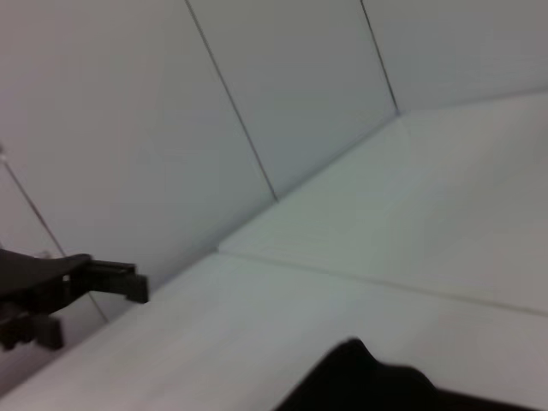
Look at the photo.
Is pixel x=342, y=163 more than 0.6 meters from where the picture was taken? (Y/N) Y.
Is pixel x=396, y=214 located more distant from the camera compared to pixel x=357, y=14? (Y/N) N.
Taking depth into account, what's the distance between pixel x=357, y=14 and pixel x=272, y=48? 0.223 meters.
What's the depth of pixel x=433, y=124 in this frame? 1.041 meters.
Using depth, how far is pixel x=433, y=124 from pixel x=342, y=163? 0.195 meters.
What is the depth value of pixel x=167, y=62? 0.894 meters.
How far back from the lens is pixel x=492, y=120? 0.927 meters.
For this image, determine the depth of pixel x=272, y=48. 0.999 meters.
